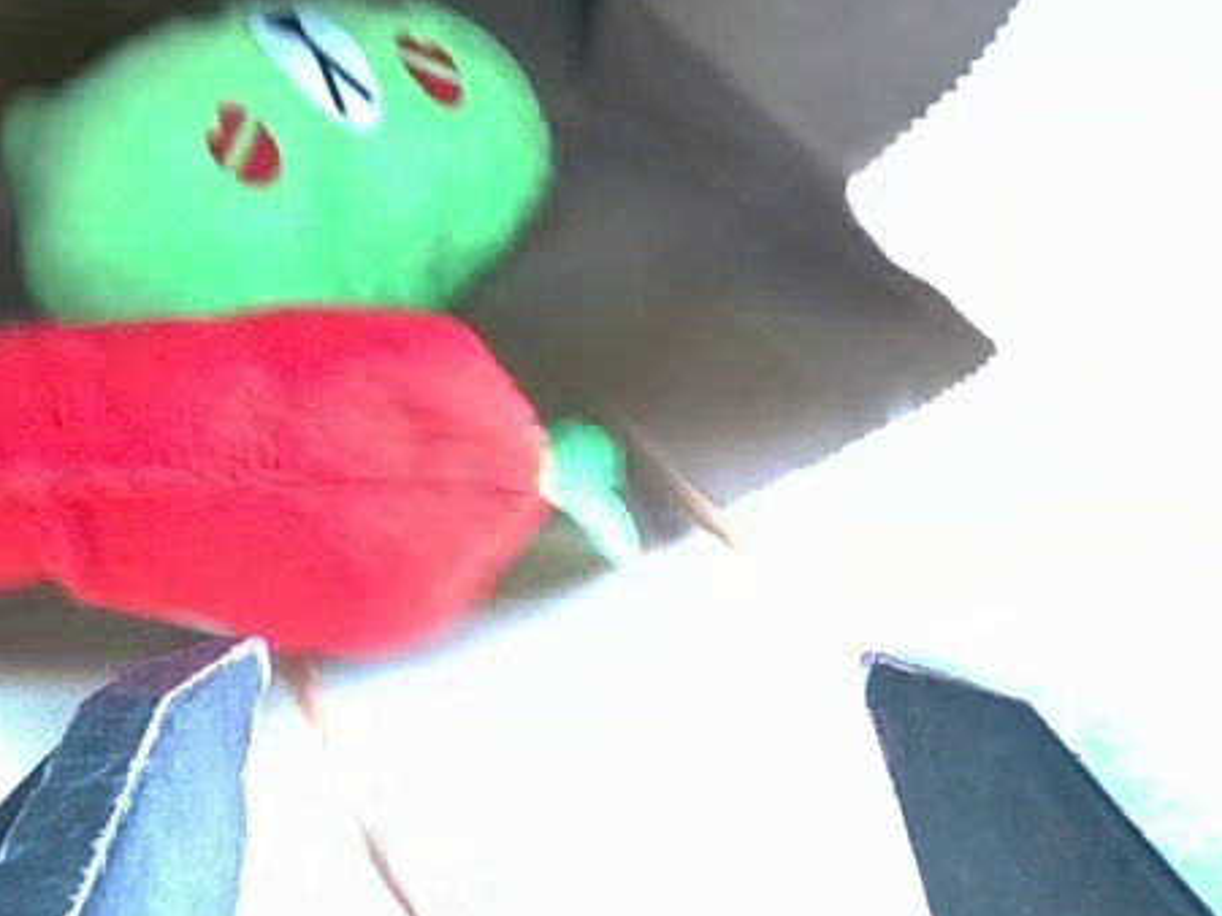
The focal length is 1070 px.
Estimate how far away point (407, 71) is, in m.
0.22
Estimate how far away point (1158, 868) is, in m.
0.07
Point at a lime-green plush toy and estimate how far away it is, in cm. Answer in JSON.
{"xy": [296, 161], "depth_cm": 20.4}
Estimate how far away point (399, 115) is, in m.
0.21
